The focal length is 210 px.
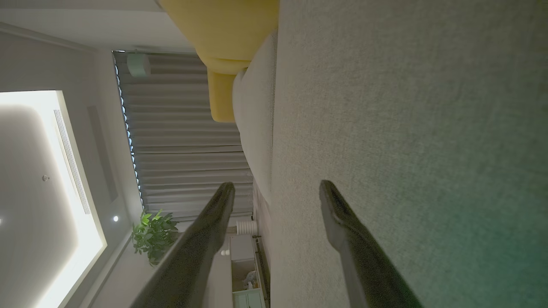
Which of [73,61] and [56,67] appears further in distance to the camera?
[73,61]

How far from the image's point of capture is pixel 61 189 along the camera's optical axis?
2.416 metres

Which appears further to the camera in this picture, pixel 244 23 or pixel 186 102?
pixel 186 102

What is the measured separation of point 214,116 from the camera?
9.448 ft

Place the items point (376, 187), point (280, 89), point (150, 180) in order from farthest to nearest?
point (150, 180)
point (280, 89)
point (376, 187)

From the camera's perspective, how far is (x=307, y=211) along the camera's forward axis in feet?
0.704

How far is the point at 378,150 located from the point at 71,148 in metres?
3.539

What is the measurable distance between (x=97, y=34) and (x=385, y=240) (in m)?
2.990

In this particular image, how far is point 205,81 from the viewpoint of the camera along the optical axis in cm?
338.4

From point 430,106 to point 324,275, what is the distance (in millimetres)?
158

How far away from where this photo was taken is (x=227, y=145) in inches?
149.26

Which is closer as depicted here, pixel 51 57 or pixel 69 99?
pixel 51 57

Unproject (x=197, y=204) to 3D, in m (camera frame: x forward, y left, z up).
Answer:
(4.054, 1.472, -0.648)

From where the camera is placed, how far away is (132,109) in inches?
131.00

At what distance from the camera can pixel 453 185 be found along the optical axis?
85 millimetres

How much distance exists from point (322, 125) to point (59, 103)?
3.412 metres

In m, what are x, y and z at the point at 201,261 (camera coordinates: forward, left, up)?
(0.068, 0.023, -0.029)

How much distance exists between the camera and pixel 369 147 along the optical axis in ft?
0.418

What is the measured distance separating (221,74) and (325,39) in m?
2.715

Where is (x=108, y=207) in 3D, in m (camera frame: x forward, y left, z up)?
(3.363, 2.685, -0.588)

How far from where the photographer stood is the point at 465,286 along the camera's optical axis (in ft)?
0.269

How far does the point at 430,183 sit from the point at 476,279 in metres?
0.041

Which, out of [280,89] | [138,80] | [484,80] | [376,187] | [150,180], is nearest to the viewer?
[484,80]
